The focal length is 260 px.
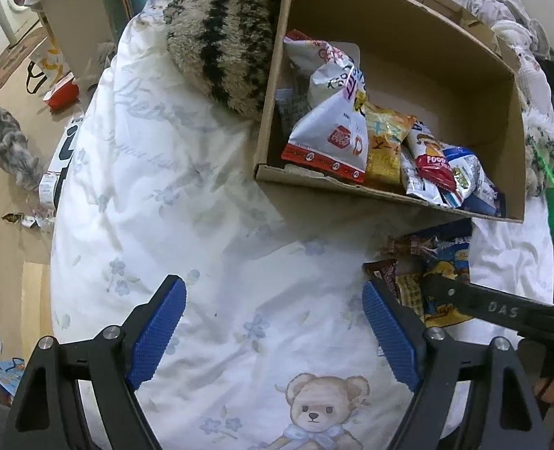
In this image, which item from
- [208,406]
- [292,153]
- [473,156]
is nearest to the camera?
[292,153]

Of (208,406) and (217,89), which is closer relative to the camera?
(208,406)

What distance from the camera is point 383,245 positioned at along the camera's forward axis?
22.9 centimetres

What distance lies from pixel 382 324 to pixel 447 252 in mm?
155

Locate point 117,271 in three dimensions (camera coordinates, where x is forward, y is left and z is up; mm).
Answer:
(182, 132, -41)

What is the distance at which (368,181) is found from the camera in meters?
0.21

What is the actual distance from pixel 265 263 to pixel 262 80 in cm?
16.5

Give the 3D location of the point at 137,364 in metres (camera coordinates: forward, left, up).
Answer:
(0.062, 0.042, -0.044)

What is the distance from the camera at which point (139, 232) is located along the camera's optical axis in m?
0.19

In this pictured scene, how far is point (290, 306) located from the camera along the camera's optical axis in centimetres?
20.1

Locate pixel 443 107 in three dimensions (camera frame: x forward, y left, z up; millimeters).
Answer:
(261, -221, 151)

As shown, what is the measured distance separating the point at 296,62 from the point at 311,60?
0.43 inches

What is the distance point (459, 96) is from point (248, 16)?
0.30m

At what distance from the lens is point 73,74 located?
1.908 ft

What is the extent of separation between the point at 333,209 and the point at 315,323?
10.2 centimetres

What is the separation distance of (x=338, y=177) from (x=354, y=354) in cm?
14.9

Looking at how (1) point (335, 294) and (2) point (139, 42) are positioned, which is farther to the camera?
(2) point (139, 42)

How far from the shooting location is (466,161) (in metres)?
0.20

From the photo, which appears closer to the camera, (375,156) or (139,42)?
(375,156)

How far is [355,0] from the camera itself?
15.9cm

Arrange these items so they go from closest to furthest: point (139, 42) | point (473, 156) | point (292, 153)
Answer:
point (292, 153)
point (473, 156)
point (139, 42)

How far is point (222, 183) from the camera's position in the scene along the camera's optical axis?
0.739 feet

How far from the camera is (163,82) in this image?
24.7cm
